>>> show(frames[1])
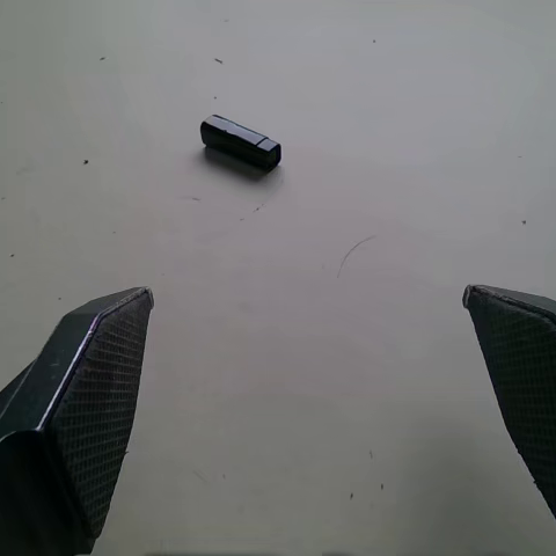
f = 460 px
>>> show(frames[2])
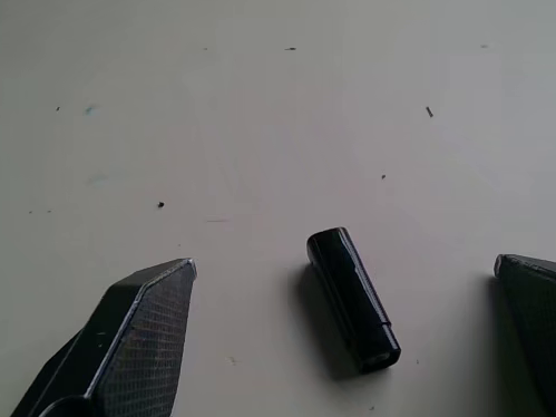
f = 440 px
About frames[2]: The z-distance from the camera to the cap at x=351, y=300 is 97 mm.
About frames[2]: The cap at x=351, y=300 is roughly 10 mm across.
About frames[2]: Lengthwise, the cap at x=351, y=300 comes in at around 35 mm.
